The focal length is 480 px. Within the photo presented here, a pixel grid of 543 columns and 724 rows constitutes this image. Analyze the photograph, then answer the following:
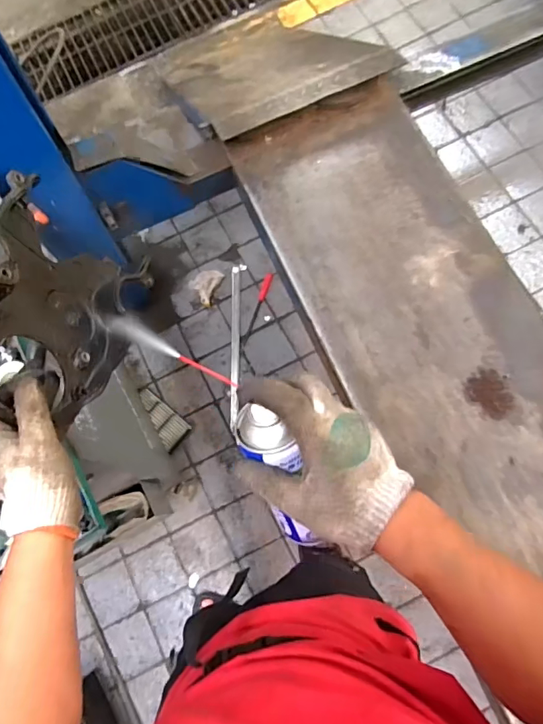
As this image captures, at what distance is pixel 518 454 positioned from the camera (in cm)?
105.3

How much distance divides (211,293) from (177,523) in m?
0.759

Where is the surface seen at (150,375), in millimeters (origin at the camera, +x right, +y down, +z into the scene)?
(-403, 45, 1567)

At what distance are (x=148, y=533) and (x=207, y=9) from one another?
221.8cm

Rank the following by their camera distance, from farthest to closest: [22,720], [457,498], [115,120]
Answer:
[115,120], [457,498], [22,720]

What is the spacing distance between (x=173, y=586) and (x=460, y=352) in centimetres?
104.0

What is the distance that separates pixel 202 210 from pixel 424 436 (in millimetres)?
1112

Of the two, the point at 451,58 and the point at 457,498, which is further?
the point at 451,58

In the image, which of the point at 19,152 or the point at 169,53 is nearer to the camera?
the point at 19,152

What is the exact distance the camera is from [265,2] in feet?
7.079

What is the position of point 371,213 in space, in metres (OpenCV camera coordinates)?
(0.242, -0.364, 1.223)

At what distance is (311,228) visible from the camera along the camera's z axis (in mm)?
1232

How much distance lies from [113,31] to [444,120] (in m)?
1.452

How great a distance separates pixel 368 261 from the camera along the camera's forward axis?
1152 mm

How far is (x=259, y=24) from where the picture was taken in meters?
2.023

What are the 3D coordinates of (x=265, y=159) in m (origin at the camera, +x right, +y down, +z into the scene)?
(-0.021, -0.533, 1.290)

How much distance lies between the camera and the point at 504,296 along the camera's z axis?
117.5cm

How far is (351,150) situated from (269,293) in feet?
1.739

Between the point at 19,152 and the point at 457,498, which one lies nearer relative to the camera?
the point at 19,152

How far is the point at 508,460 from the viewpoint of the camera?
3.448 feet

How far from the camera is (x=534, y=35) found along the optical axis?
1.386m

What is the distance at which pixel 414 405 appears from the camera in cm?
109.6

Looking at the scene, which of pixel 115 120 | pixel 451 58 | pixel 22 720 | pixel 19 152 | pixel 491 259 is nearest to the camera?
pixel 22 720
